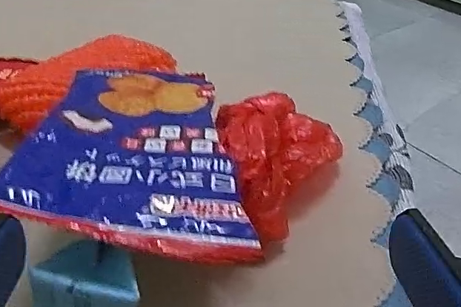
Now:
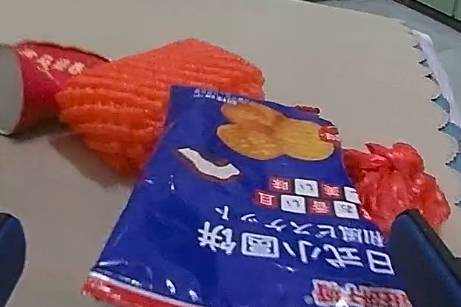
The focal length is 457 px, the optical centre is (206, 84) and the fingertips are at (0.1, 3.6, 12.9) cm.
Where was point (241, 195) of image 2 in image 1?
[110, 141]
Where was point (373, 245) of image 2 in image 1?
[221, 170]
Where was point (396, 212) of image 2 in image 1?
[250, 148]
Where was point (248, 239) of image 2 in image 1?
[107, 170]
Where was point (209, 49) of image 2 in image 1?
[122, 41]
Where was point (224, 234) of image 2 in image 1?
[88, 168]
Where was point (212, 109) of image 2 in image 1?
[99, 82]
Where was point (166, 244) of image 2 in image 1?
[38, 176]
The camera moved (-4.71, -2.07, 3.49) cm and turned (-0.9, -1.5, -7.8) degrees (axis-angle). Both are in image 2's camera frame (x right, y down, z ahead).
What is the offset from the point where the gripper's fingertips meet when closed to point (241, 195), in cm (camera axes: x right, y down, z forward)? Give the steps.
In image 1: (110, 141)
Lens distortion: small
Without the rotation = (110, 141) rotated by (0.9, 1.5, 7.8) degrees = (116, 121)
Parallax in x = 116 - 241 = -125 px
Pixels from centre = 116 - 206 = -90 px
Depth = (focal length * move right - pixels from centre * move ahead) / parallax = (457 * (-4.71) - (-90) * 3.49) / (-125) = (-2152.47 - (-314.1)) / (-125) = -1838.37 / (-125) = 14.7 cm
Right of the camera = (x - centre x) * depth / focal length = (241 - 206) * 14.7 / 457 = 1.1 cm
Down from the camera = (y - centre y) * depth / focal length = (195 - 84) * 14.7 / 457 = 3.6 cm
Offset = (right, down, depth) - fingertips = (1.1, 3.6, 14.7) - (0.1, 3.6, 12.9) = (1.0, 0.0, 1.8) cm
Between the fingers? no
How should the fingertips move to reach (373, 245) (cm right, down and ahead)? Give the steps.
In image 1: (221, 170)
Lens distortion: too large to triangulate
Depth by eye ≈ 12.6 cm
Right of the camera ≈ 5.1 cm
Down from the camera ≈ 4.9 cm
Offset = (right, down, depth) - fingertips = (5.1, 4.9, 12.6) - (0.1, 3.6, 12.9) = (5.0, 1.3, -0.3) cm
Between the fingers? maybe
